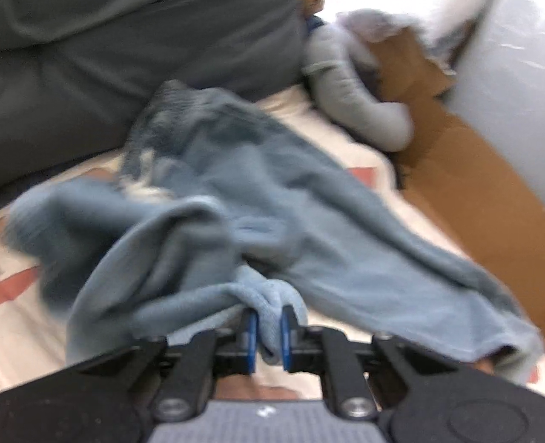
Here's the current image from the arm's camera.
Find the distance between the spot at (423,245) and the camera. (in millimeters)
510 millimeters

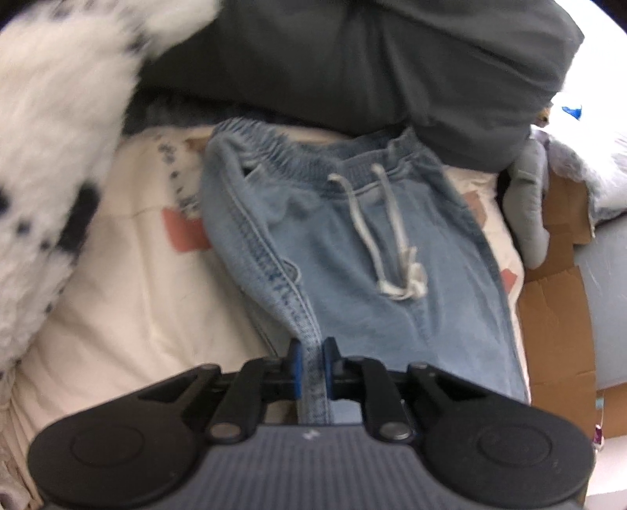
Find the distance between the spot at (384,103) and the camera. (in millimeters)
324 millimeters

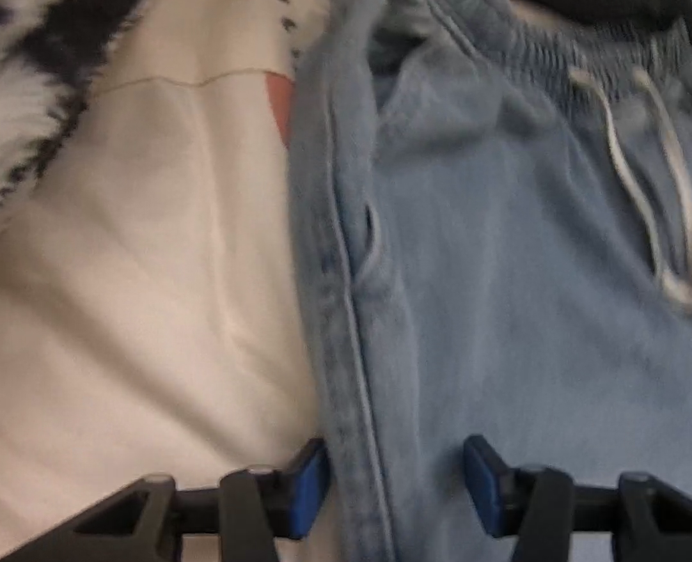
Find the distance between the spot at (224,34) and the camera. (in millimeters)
174 millimeters

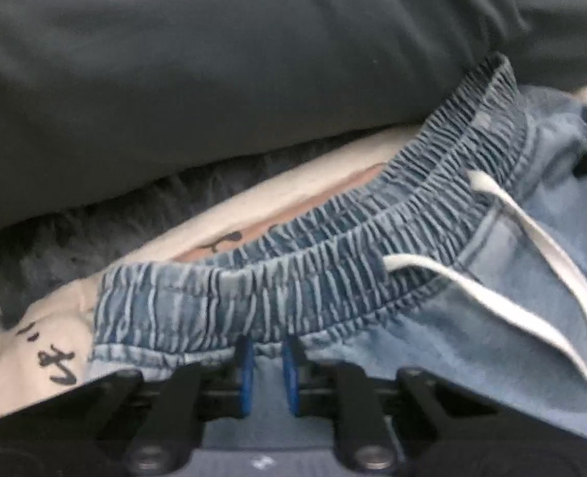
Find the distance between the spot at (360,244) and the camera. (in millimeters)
167 millimeters

